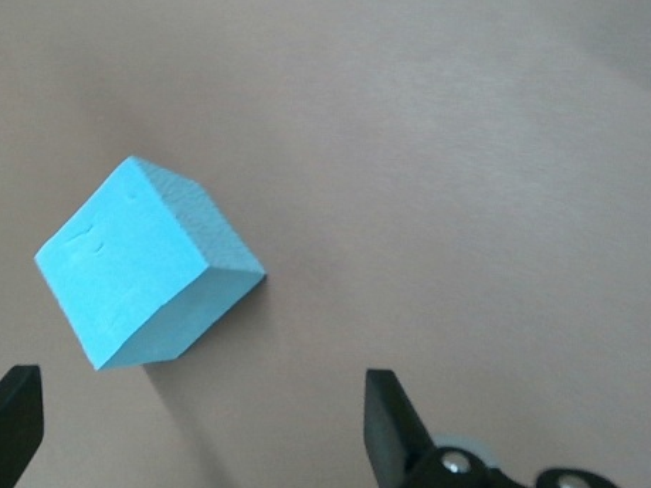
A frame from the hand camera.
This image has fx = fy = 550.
**Question:** Test: the resting block near (148, 264) width greater than 6.6 cm? Reply YES or NO.
**Answer:** YES

**Question:** Need depth of the resting block near (148, 264) from the camera. Use centimeters. Roughly is fine. Leave out the unit.
**Answer:** 21

